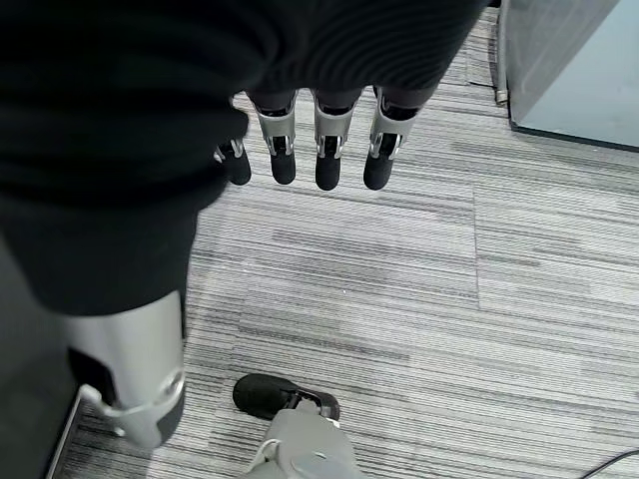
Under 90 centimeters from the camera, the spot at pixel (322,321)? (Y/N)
Y

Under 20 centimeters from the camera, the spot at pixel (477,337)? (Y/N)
N

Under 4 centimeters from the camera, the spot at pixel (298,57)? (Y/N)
N

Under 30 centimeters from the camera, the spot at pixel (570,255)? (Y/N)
N

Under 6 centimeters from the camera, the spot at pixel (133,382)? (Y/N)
N

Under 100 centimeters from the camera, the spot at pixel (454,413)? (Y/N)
Y

